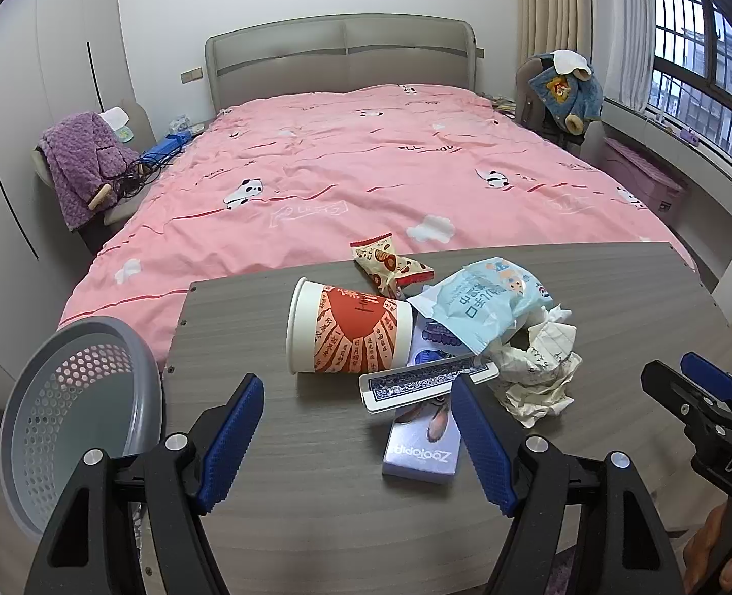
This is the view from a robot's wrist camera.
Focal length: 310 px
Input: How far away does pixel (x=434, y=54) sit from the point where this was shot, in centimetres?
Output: 166.0
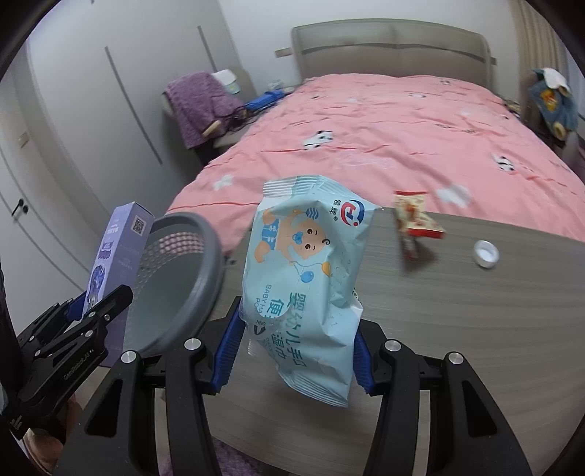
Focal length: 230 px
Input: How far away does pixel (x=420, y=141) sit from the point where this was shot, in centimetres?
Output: 48.7
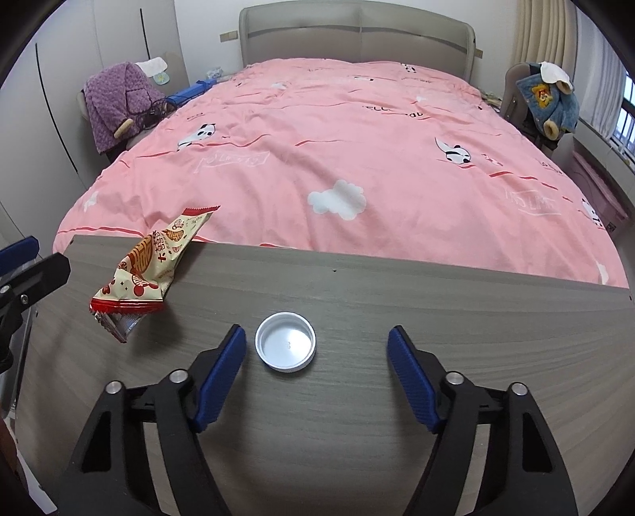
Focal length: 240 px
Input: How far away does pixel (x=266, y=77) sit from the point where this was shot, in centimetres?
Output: 91.6
